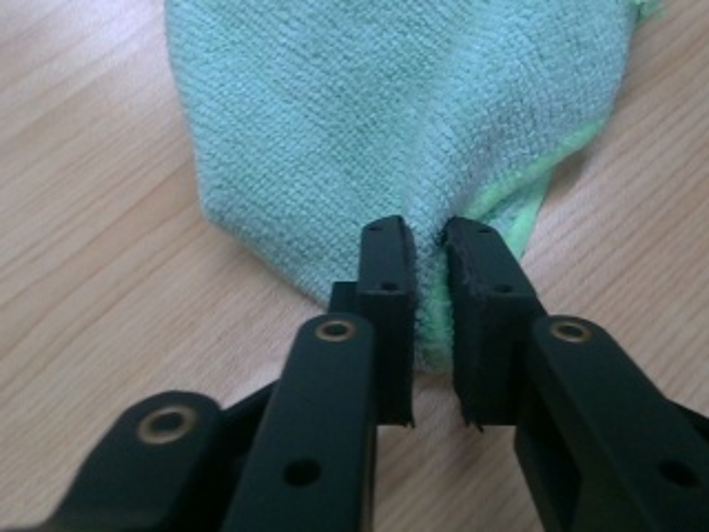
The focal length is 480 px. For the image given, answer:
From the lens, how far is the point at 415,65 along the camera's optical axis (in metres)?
0.11

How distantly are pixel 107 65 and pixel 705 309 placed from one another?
0.18 metres

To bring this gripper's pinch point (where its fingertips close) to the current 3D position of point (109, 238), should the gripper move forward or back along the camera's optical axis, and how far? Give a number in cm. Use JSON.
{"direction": "forward", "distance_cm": 1.9}

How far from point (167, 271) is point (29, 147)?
6.1cm

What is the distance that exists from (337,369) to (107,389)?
2.90 inches

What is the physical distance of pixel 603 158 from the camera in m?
0.12

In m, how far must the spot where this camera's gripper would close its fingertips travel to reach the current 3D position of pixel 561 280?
0.03

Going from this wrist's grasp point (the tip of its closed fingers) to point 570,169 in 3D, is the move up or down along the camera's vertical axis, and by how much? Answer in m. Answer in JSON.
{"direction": "up", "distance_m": 0.027}

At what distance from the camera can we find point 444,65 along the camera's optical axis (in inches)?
4.39

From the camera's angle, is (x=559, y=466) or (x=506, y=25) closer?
(x=559, y=466)

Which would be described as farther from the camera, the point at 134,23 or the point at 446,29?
the point at 134,23

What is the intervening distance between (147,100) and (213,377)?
8.6 cm

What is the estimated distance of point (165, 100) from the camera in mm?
145

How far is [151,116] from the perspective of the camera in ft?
0.47

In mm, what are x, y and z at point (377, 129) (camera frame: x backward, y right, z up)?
(-112, 6, 32)

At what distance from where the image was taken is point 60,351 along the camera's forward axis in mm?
119

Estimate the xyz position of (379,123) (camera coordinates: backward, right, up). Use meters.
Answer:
(-0.113, 0.006, 0.033)

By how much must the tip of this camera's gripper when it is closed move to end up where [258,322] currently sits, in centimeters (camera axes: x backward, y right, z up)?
(-0.6, -4.2, -1.1)

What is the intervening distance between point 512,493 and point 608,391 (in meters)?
0.05

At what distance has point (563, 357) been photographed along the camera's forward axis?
0.06 metres

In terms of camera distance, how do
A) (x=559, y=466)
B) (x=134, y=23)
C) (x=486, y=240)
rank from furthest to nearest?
(x=134, y=23) → (x=486, y=240) → (x=559, y=466)

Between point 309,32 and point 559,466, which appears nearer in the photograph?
point 559,466

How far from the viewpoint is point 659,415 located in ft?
0.17

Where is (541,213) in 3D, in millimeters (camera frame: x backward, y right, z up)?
(-111, 45, 12)

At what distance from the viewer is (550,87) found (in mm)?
103

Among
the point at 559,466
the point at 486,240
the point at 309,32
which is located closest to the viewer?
the point at 559,466

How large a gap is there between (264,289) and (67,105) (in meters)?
0.09
